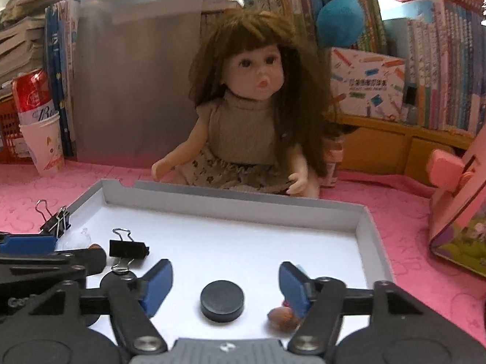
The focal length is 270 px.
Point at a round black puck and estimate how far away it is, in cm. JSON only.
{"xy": [222, 297], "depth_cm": 19.4}
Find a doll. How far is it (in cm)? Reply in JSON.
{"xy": [259, 93], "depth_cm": 28.0}
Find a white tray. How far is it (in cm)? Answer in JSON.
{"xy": [216, 234], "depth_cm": 27.1}
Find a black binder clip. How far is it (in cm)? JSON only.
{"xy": [57, 223], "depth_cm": 22.9}
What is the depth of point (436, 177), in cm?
23.7
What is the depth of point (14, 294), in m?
0.08
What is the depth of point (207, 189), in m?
0.28
